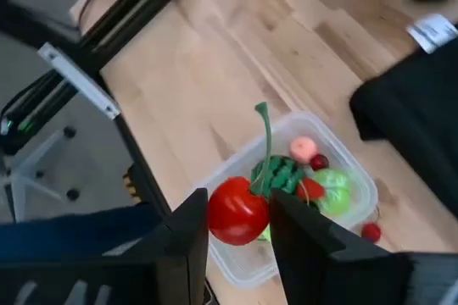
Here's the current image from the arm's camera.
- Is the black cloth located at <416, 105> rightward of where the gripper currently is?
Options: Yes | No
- Yes
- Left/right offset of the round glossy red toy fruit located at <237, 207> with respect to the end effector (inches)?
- left: 0.1 inches
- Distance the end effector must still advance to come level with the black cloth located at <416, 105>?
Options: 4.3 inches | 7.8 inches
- 7.8 inches
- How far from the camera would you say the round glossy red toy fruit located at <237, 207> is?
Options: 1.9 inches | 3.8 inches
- 3.8 inches
